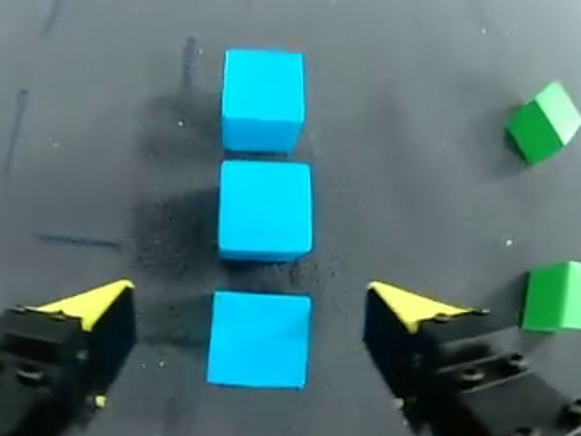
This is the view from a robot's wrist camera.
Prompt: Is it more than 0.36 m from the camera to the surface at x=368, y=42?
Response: No

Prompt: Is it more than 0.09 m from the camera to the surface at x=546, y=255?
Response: Yes

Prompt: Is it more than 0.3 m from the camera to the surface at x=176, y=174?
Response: No

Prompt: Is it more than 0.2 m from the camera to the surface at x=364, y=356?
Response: No

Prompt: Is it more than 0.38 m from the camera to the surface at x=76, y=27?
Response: No

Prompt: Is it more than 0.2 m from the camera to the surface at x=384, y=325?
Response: No

